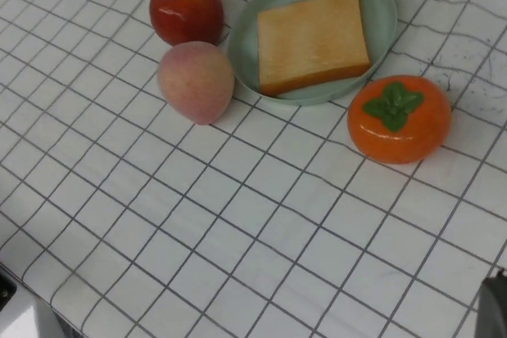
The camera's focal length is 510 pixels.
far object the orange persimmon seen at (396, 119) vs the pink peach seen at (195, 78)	The pink peach
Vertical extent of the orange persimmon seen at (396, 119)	60 millimeters
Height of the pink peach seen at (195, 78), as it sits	77 millimeters
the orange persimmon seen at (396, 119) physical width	87 millimeters
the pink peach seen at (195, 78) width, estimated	80 millimeters
